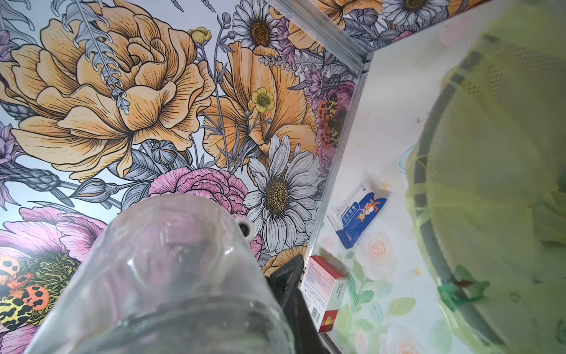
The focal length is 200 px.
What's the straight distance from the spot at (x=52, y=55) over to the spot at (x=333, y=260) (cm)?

67.2

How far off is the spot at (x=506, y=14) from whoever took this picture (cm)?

11.8

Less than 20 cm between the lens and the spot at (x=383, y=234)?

no

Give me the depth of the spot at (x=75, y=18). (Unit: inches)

13.5

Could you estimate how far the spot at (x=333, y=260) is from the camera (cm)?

50.4

